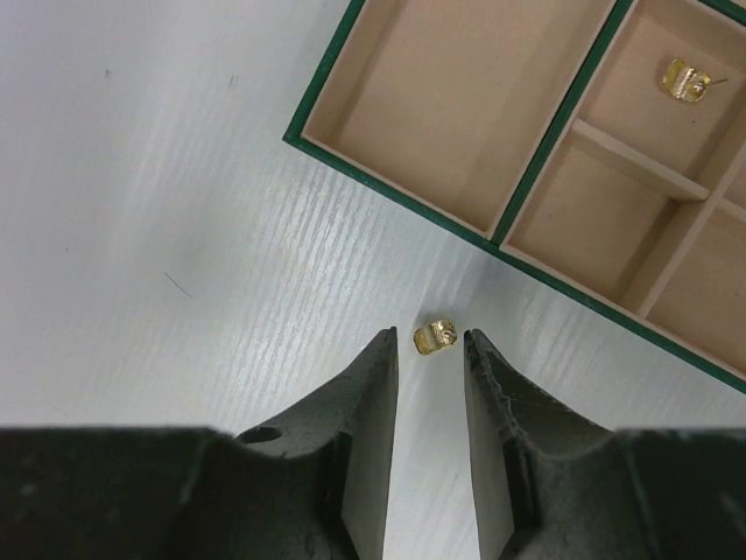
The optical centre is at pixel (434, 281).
Q: Estimate the position of the tiny gold bead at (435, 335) with respect to the gripper's fingertips: three numbers x, y, z in cm, camera axes x right, y down, z forward.
A: (0.2, 0.1, 1.8)
